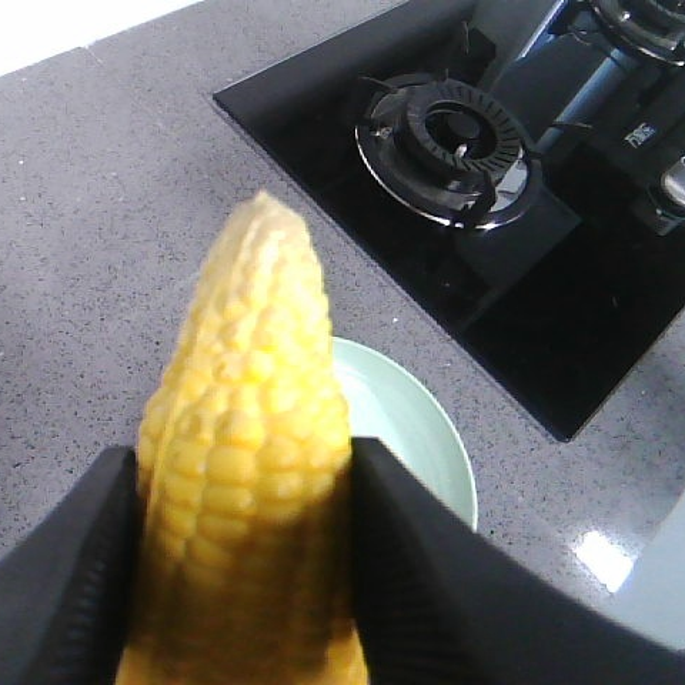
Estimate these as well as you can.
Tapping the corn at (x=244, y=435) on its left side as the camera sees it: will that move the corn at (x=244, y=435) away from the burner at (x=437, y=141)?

No.

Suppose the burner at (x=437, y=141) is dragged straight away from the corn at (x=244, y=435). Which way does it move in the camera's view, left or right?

Right.

